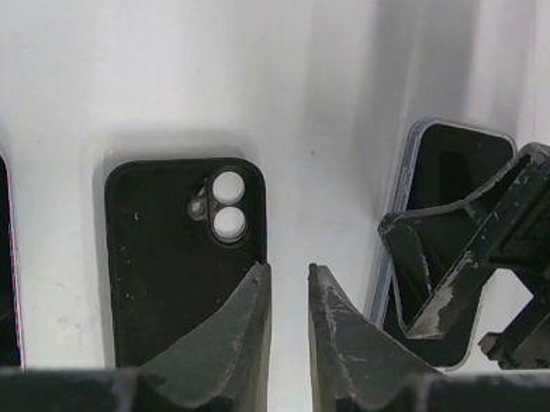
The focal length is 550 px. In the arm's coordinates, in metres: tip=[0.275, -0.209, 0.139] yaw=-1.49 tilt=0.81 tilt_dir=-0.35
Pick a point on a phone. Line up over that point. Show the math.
Phone: pixel (186, 218)
Going straight down, the gripper lands at: (182, 210)
Offset right in the picture: about 0.002 m
Offset up in the picture: about -0.004 m
Picture right, in the arm's axes = (cos(yaw), sin(yaw)) = (cos(-1.49), sin(-1.49)) = (0.081, -0.997)
Picture up, in the arm's axes = (-sin(yaw), cos(yaw)) = (0.997, 0.081)
Move = offset right * picture right + offset up * picture up = 0.002 * (0.081, -0.997) + (-0.004) * (0.997, 0.081) = (-0.004, -0.002) m
New position = tip + move = (0.275, -0.209) + (-0.004, -0.002) = (0.271, -0.211) m
Length of the move = sqrt((-0.004)^2 + (-0.002)^2) = 0.004 m
Already lined up (within 0.02 m)? 0.004 < 0.02, so yes
